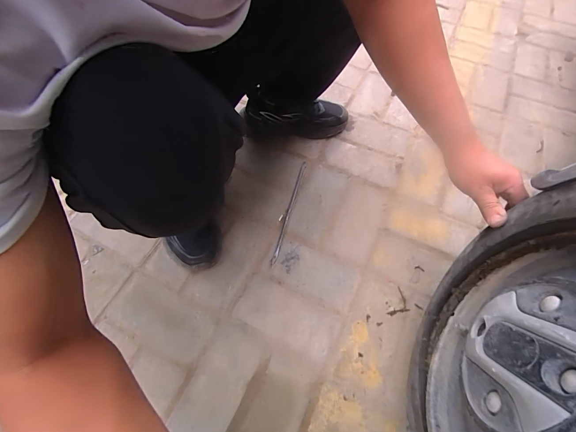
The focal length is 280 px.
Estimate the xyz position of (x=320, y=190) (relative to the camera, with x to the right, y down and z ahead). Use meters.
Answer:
(0.075, -0.059, 0.629)

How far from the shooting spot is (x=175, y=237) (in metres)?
0.521

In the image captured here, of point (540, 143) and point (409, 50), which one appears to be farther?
point (540, 143)

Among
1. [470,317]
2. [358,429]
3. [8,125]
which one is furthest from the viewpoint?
[358,429]

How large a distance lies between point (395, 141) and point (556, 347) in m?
0.578

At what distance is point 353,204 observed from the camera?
609 mm

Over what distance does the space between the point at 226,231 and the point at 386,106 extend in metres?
0.559

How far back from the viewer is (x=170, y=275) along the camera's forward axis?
1.750ft

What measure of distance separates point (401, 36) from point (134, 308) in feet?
1.962

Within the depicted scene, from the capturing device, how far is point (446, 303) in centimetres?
37.3

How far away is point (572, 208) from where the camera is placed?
251mm

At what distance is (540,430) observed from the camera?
193mm

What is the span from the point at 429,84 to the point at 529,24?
1037 mm

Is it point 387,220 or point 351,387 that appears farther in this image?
point 387,220

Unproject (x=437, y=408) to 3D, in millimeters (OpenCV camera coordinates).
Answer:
(170, 219, 312)

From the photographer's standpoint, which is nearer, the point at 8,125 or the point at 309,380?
the point at 8,125

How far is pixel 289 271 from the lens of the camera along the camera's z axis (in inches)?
21.57

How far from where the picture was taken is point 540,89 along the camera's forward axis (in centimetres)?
80.5

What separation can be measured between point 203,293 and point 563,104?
1078 mm

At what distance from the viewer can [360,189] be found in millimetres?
630

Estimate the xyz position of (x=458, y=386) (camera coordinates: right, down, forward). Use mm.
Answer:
(203, 204, 328)

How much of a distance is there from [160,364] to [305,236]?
346 mm

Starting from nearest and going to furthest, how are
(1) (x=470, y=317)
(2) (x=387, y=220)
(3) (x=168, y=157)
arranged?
(3) (x=168, y=157), (1) (x=470, y=317), (2) (x=387, y=220)
